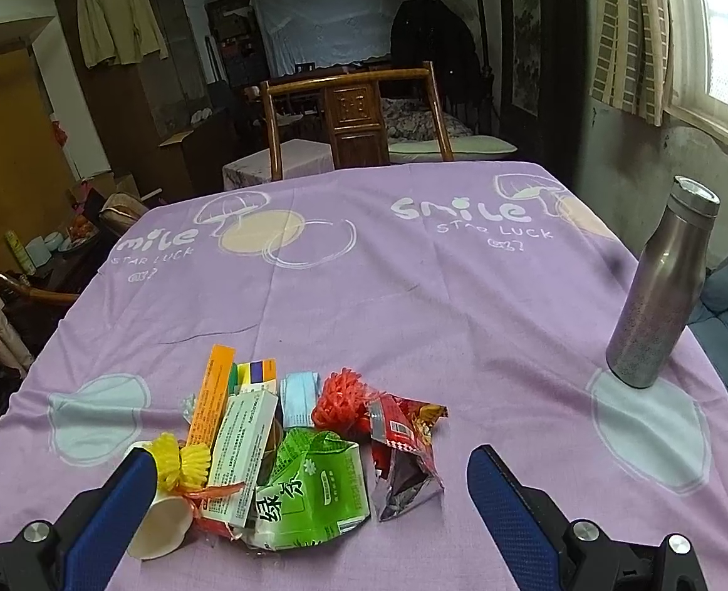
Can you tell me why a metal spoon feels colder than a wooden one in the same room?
Metal conducts heat away from your hand faster than wood does.
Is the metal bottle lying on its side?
No, it's upright
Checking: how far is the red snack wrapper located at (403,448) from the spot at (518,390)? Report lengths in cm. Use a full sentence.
The distance separating the red snack wrapper located at (403,448) and the spot at (518,390) is roughly 16.4 centimetres.
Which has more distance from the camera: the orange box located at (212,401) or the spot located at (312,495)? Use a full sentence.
Between the spot located at (312,495) and the orange box located at (212,401), the more distant from the lens is the orange box.
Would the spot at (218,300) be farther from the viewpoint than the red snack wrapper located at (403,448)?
yes
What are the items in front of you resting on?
A table covered with a purple cloth
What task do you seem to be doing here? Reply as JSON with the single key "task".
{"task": "picking up or sorting a pile of wrappers, small boxes and other litter"}
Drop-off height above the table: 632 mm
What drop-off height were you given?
632 mm
